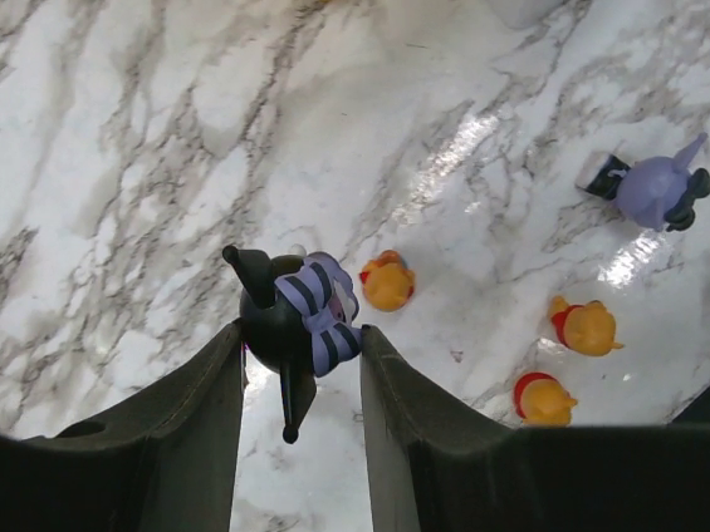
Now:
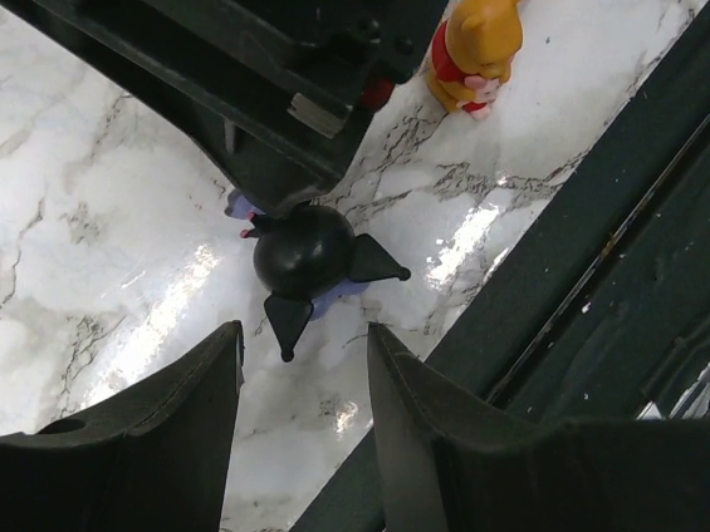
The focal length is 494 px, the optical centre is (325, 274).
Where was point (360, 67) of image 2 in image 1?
moved
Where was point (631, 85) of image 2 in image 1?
[668, 415]
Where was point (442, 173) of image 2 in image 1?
hidden
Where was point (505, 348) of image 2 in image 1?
out of view
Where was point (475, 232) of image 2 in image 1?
hidden
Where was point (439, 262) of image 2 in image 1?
hidden
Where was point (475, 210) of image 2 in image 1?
hidden
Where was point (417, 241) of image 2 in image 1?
hidden
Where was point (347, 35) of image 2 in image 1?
moved
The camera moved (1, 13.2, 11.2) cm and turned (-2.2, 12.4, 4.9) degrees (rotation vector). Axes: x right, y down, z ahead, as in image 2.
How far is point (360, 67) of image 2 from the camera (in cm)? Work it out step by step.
In image 1: it moved, so can't triangulate
Depth ≈ 7.7 cm
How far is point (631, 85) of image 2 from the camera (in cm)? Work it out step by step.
In image 1: (668, 415)
Lens distortion: small
Corrected for the turn = (668, 415) rotated by (2.2, -12.4, -4.9) degrees = (535, 358)
Parallax in y = 358 - 85 = 273 px
Pixels from centre = 358 - 274 = 84 px
Depth = (focal length × move down - pixels from centre × move ahead) / parallax = (494 × 13.2 - 84 × 11.2) / 273 = (6520.8 - 940.8) / 273 = 5580 / 273 = 20.4 cm
